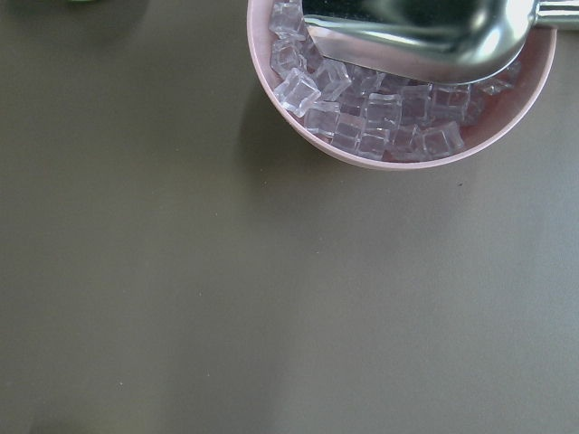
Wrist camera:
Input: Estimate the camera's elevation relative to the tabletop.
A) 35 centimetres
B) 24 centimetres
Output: A
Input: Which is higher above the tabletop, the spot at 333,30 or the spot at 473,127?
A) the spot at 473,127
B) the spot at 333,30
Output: B
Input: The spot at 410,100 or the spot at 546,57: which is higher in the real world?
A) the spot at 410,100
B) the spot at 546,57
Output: B
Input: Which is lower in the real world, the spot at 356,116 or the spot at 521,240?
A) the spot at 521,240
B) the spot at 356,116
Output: A
